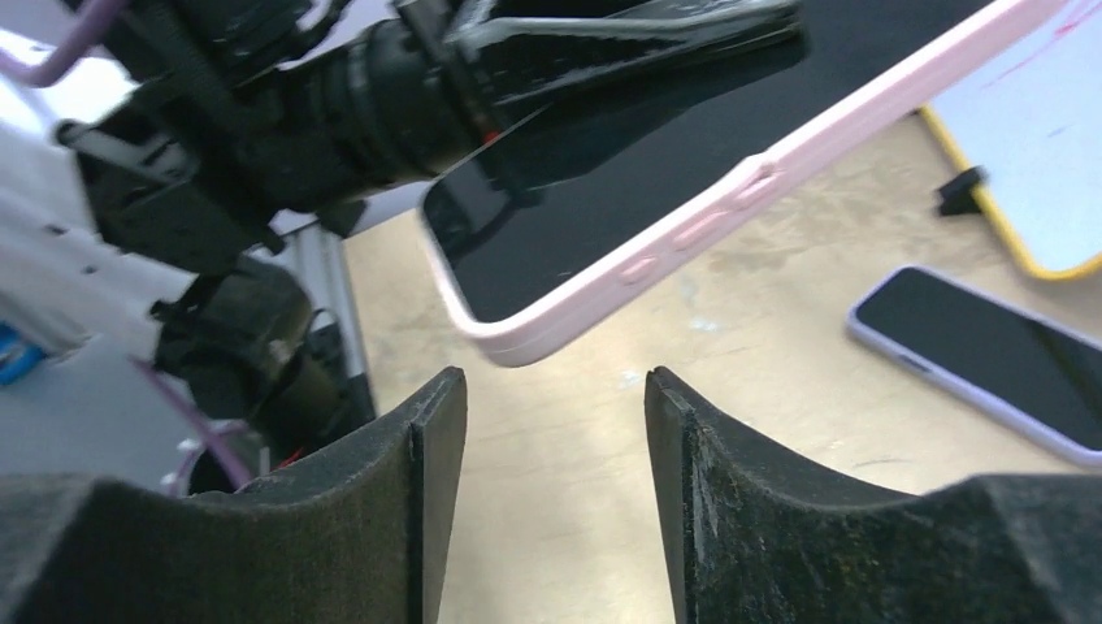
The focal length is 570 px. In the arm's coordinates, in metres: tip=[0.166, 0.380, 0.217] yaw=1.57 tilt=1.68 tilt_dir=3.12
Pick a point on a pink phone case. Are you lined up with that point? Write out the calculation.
Pink phone case: pixel (973, 395)
Going straight down, the gripper lands at: (555, 378)
Error right in the picture: about 0.199 m
Error up in the picture: about 0.104 m, ignoring height (the point only appears below the landing spot because of the viewpoint)
Picture right, in the arm's axes = (cos(yaw), sin(yaw)) = (cos(1.57), sin(1.57)) = (0.001, 1.000)
Picture up, in the arm's axes = (-sin(yaw), cos(yaw)) = (-1.000, 0.001)
Move = error right * picture right + error up * picture up = 0.199 * (0.001, 1.000) + 0.104 * (-1.000, 0.001) = (-0.104, 0.199) m
Target = tip + move = (0.166, 0.380) + (-0.104, 0.199) = (0.062, 0.579) m
Distance to move = sqrt((-0.104)^2 + 0.199^2) = 0.225 m
Lined up (within 0.02 m)? 0.225 >= 0.02, so no
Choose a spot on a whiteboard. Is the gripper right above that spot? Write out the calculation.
Whiteboard: pixel (1019, 113)
Going straight down, the gripper lands at: (555, 378)
Error right in the picture: about 0.302 m
Error up in the picture: about 0.288 m
Picture right, in the arm's axes = (cos(yaw), sin(yaw)) = (cos(1.57), sin(1.57)) = (0.001, 1.000)
Picture up, in the arm's axes = (-sin(yaw), cos(yaw)) = (-1.000, 0.001)
Move = error right * picture right + error up * picture up = 0.302 * (0.001, 1.000) + 0.288 * (-1.000, 0.001) = (-0.288, 0.302) m
Target = tip + move = (0.166, 0.380) + (-0.288, 0.302) = (-0.122, 0.682) m
Distance to move = sqrt((-0.288)^2 + 0.302^2) = 0.417 m
Lined up (within 0.02 m)? 0.417 >= 0.02, so no
